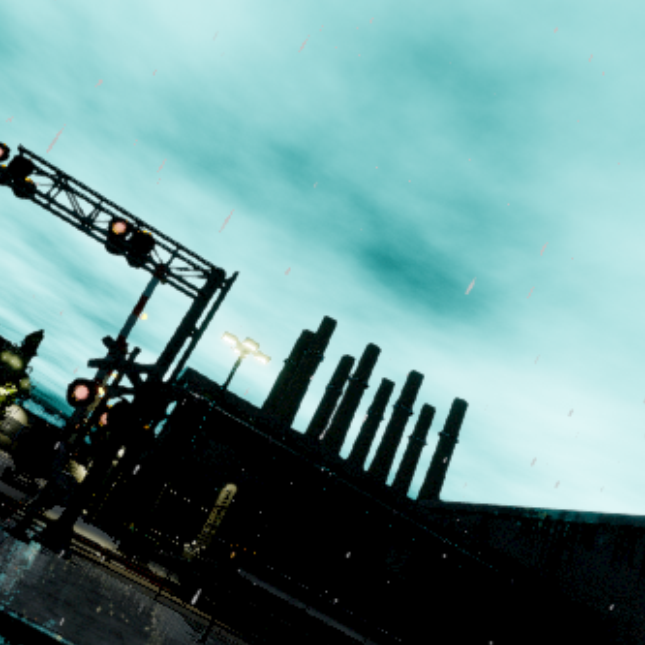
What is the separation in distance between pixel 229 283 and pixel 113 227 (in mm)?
3954

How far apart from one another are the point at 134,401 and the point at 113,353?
6.60ft

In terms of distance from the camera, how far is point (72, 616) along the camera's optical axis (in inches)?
398

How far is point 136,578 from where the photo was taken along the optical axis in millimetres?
20462

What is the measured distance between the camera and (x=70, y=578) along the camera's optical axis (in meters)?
13.8

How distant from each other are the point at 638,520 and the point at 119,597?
3862 cm

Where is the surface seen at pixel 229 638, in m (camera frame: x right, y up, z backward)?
(-2.70, -8.68, -18.99)

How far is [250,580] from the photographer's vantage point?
24.2 meters

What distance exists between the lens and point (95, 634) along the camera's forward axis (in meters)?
9.84

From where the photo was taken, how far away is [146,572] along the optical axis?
82.5ft

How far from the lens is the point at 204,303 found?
63.9ft

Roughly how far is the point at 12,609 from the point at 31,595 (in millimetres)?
1565

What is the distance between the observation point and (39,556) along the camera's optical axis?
1426 centimetres

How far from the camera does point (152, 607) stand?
16.5 meters

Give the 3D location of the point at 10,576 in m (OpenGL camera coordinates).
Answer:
(-5.01, -3.93, -10.48)

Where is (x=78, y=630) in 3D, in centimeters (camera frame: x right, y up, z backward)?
(-349, -425, -945)
